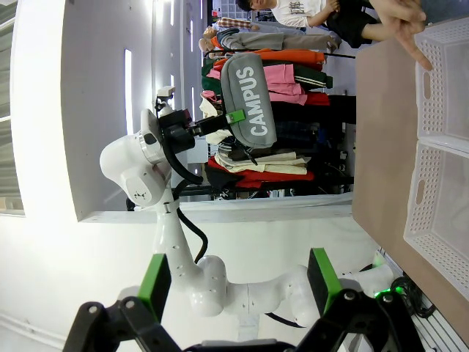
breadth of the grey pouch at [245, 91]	9.4 cm
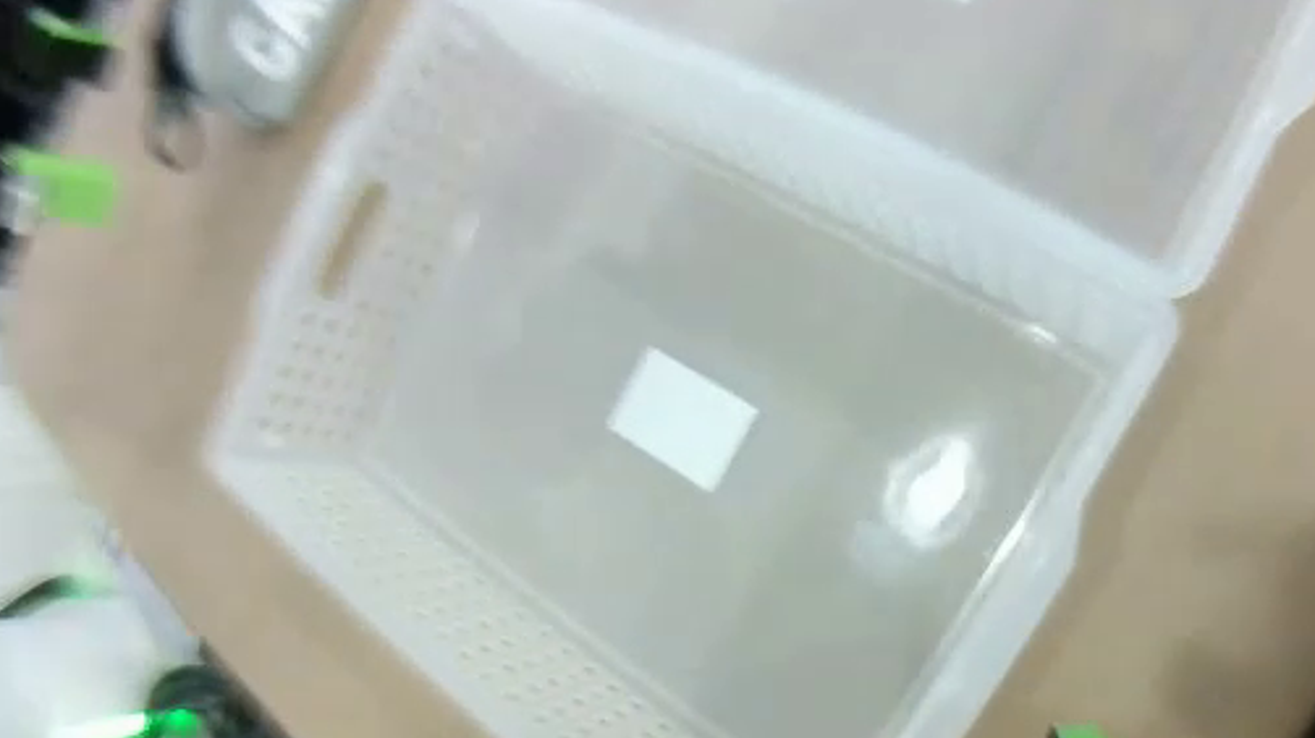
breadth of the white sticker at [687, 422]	3.5 cm
